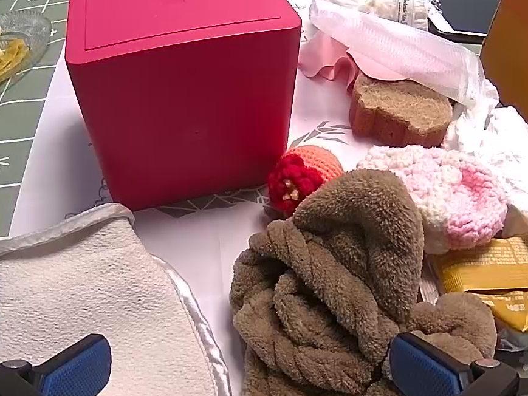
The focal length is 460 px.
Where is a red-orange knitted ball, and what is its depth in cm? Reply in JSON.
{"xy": [300, 174], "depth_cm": 25.1}
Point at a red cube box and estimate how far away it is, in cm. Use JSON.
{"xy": [182, 74], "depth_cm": 21.4}
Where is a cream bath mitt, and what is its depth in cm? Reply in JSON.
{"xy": [101, 305], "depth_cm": 23.4}
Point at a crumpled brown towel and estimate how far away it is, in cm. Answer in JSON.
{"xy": [333, 300], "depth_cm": 19.3}
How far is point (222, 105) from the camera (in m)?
0.238
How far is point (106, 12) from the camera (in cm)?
21.7
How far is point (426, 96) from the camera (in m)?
0.314
